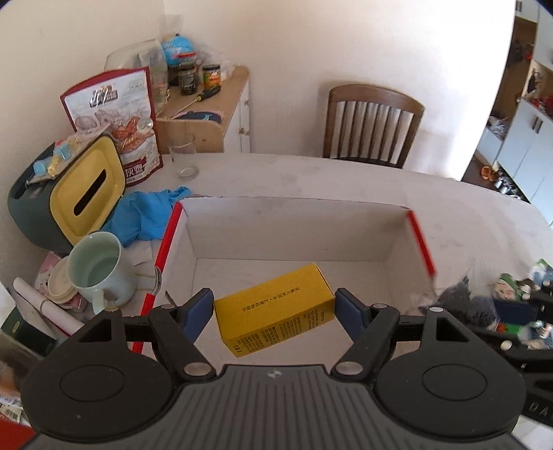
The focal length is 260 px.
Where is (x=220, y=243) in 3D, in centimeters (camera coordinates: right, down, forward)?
(-7.0, 1.6, 33.4)

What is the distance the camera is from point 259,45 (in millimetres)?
847

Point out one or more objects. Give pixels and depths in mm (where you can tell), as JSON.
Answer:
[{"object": "pale green mug", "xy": [99, 270], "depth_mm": 301}, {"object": "yellow-and-dark tissue holder", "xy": [69, 194], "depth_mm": 278}, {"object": "glass", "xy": [185, 156]}, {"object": "chair", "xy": [372, 125], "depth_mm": 1038}, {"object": "yellow carton", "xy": [277, 312], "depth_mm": 128}, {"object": "cluttered cabinet", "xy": [232, 128]}]

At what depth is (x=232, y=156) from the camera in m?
0.533

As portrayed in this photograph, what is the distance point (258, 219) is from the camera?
0.307 metres

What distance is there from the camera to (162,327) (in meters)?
0.079

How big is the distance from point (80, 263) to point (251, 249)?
0.239 metres

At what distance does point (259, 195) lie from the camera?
45.4 centimetres

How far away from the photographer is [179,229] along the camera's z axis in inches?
10.73

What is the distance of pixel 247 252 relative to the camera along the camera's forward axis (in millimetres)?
348

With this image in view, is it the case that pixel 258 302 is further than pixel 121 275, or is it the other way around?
pixel 121 275

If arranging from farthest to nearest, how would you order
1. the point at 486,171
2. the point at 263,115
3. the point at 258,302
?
the point at 486,171
the point at 263,115
the point at 258,302

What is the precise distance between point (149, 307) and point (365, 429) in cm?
20.1

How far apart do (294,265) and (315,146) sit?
975mm

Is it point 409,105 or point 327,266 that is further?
point 409,105

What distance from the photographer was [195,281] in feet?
1.086

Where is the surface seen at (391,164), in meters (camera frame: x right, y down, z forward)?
(0.567, -0.321, 1.133)

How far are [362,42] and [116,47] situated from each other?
908 mm
